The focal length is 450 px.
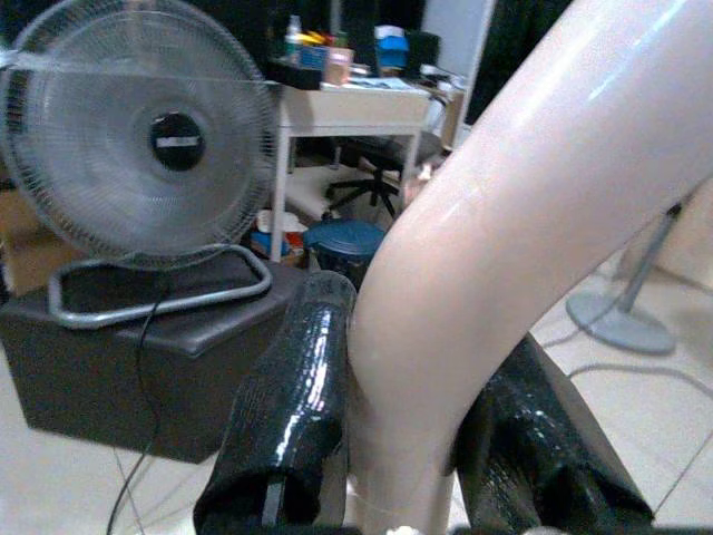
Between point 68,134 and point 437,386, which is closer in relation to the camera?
point 437,386

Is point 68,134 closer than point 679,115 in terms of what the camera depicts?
No

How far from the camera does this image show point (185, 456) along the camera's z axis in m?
0.895

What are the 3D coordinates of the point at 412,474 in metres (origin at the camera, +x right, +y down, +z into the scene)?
(0.009, 0.034, 0.072)

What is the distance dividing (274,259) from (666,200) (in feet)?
4.267

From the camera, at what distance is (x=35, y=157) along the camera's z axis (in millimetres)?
661

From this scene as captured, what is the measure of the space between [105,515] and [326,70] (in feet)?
3.658

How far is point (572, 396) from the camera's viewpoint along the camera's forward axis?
6.3cm

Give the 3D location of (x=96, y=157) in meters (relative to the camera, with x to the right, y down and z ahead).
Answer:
(-0.402, -0.160, 0.698)

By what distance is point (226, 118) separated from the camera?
0.800 m

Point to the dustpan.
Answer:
(500, 246)

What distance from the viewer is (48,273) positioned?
1.107m

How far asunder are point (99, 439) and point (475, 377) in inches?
41.56

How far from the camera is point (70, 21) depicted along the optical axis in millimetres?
645

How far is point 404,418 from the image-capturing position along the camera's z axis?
0.213 ft

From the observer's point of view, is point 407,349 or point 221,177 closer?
point 407,349

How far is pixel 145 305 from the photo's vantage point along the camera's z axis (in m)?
0.811

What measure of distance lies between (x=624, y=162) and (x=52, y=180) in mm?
795
